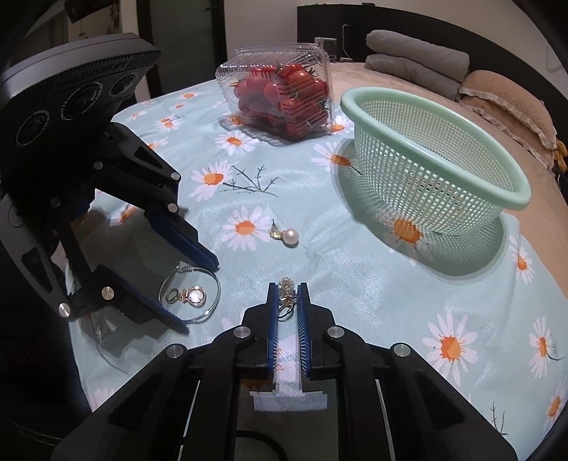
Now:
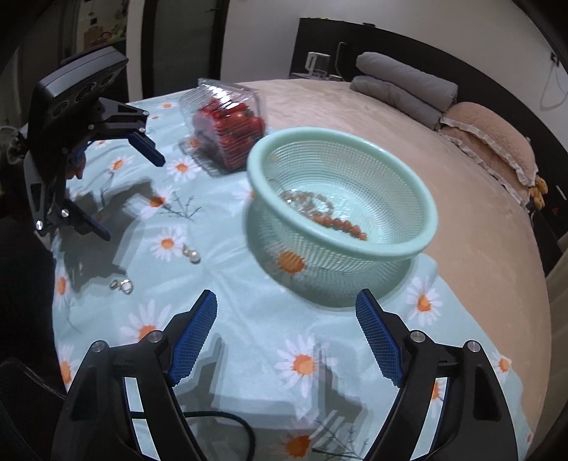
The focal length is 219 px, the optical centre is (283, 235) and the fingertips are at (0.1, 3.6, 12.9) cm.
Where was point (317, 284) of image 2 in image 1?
[441, 252]
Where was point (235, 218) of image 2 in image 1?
[326, 186]
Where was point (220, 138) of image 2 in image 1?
[284, 99]
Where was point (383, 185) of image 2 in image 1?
[457, 146]
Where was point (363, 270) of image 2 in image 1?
[474, 230]
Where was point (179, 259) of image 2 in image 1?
[269, 245]
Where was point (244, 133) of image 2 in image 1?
[309, 95]
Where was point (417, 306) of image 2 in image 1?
[518, 265]
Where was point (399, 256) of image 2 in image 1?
[520, 204]
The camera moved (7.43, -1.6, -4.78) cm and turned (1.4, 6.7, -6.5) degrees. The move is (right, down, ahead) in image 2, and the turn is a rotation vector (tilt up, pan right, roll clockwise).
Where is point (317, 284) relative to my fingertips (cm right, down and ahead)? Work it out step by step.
Same point in image 1: (441, 252)
Lens distortion: too large to triangulate
Estimated depth ≈ 20.5 cm
Right of the camera ≈ 3.3 cm
Down from the camera ≈ 4.7 cm
Offset = (right, down, depth) - fingertips = (3.3, 4.7, 20.5) - (0.1, 3.6, 12.9) = (3.2, 1.1, 7.6) cm
Between the fingers? no
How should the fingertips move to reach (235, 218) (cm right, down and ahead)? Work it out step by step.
Same point in image 1: (326, 186)
Lens distortion: small
With the camera's turn undone = (326, 186) rotated by (-1.4, -6.7, 6.5) degrees = (305, 196)
Disparity in x = 305 - 235 = 70 px
Pixels from centre = 305 - 283 = 22 px
Depth = (focal length * move right - pixels from centre * move ahead) / disparity = (219 * 7.43 - 22 * (-4.78)) / 70 = (1627.17 - (-105.16)) / 70 = 1732.33 / 70 = 24.7 cm
Right of the camera = (x - centre x) * depth / focal length = (235 - 283) * 24.7 / 219 = -5.4 cm
Down from the camera = (y - centre y) * depth / focal length = (218 - 235) * 24.7 / 219 = -1.9 cm
Offset = (right, down, depth) - fingertips = (-5.4, -1.9, 24.7) - (0.1, 3.6, 12.9) = (-5.5, -5.5, 11.8) cm
Between the fingers? no
